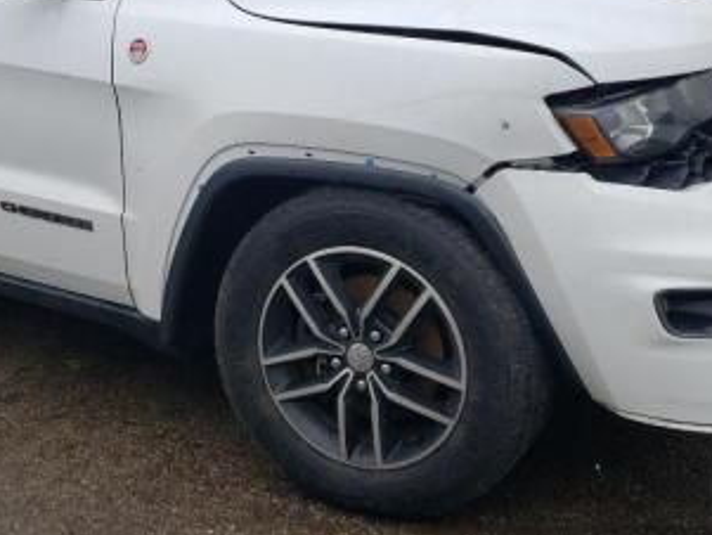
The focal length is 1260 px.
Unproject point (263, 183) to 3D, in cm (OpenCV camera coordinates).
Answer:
(-22, -20, 304)

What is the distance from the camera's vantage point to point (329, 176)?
287 centimetres

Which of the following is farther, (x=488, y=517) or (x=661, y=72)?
(x=488, y=517)

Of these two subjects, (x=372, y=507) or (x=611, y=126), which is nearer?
(x=611, y=126)

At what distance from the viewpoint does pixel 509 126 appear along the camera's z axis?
2.62 meters

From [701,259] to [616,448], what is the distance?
104 centimetres

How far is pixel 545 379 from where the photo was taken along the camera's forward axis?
2814 mm

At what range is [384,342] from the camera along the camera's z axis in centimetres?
295

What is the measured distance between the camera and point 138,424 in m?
3.74

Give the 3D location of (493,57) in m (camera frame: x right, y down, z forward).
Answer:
(0.28, -0.43, 2.62)

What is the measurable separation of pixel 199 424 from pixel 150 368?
0.50 m

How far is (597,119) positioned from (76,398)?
2.04 metres

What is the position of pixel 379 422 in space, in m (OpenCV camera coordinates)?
(0.05, 0.37, 3.01)

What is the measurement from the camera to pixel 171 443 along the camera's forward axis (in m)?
3.61

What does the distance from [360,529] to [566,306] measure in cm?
82

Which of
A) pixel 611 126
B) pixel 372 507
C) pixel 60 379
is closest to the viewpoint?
pixel 611 126

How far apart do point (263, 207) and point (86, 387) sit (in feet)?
3.95

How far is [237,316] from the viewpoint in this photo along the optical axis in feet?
10.2

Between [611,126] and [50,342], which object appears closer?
[611,126]

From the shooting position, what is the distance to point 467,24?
267 centimetres

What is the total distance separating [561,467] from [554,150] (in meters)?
1.11

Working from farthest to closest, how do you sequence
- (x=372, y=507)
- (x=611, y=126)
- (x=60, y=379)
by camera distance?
1. (x=60, y=379)
2. (x=372, y=507)
3. (x=611, y=126)

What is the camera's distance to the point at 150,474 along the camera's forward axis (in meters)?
3.43
